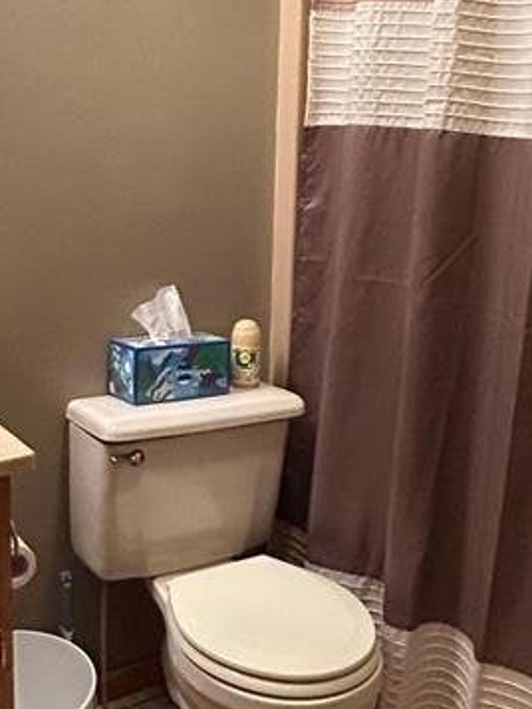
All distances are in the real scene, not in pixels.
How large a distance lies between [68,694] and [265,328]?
0.87 m

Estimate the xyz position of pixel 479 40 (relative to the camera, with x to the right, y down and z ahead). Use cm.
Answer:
(38, -55, 146)

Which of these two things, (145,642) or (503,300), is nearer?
(503,300)

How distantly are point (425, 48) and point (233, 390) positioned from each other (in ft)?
2.63

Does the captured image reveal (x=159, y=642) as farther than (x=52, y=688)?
Yes

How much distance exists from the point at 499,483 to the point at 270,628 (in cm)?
47

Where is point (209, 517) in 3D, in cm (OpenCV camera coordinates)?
(-12, 33, 179)

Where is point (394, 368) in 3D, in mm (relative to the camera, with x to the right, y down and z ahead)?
(255, 23, 1729)

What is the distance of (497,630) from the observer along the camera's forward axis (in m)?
1.59

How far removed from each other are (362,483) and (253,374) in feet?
1.09

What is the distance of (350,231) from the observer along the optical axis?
172cm

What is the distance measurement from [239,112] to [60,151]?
0.43m

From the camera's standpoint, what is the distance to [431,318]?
1567 millimetres

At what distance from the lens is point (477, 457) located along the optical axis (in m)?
1.61

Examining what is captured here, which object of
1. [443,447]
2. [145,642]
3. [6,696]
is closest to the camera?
[6,696]

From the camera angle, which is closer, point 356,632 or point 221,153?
point 356,632

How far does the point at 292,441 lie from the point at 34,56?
1.00 metres

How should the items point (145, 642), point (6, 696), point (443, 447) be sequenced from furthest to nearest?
1. point (145, 642)
2. point (443, 447)
3. point (6, 696)

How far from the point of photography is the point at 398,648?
67.6 inches

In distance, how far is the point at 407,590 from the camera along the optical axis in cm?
168

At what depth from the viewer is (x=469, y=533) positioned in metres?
1.64

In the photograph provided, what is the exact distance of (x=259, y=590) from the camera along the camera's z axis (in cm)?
163

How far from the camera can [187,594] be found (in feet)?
5.22
